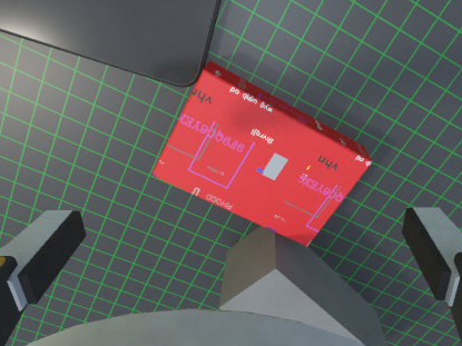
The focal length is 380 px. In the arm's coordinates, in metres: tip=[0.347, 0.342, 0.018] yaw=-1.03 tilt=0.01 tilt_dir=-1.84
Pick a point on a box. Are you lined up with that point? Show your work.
Box: pixel (259, 157)
Where the gripper would land: (252, 142)
Error right in the picture ~ 0.003 m
Error up in the picture ~ -0.008 m
Picture right, in the arm's axes = (cos(yaw), sin(yaw)) = (cos(-1.03), sin(-1.03)) = (0.515, -0.857)
Picture up, in the arm's axes = (-sin(yaw), cos(yaw)) = (0.857, 0.515)
Move = error right * picture right + error up * picture up = 0.003 * (0.515, -0.857) + (-0.008) * (0.857, 0.515) = (-0.005, -0.007) m
New position = tip + move = (0.347, 0.342) + (-0.005, -0.007) = (0.342, 0.335) m
Distance to move = sqrt((-0.005)**2 + (-0.007)**2) = 0.009 m
Lined up (within 0.02 m)? 0.009 < 0.02, so yes
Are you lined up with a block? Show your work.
Block: pixel (295, 288)
Where the gripper would land: (252, 142)
Error right in the picture ~ 0.021 m
Error up in the picture ~ -0.072 m
Picture right, in the arm's axes = (cos(yaw), sin(yaw)) = (cos(-1.03), sin(-1.03)) = (0.515, -0.857)
Picture up, in the arm's axes = (-sin(yaw), cos(yaw)) = (0.857, 0.515)
Move = error right * picture right + error up * picture up = 0.021 * (0.515, -0.857) + (-0.072) * (0.857, 0.515) = (-0.051, -0.055) m
New position = tip + move = (0.347, 0.342) + (-0.051, -0.055) = (0.296, 0.287) m
Distance to move = sqrt((-0.051)**2 + (-0.055)**2) = 0.075 m
Lined up (within 0.02 m)? 0.075 >= 0.02, so no
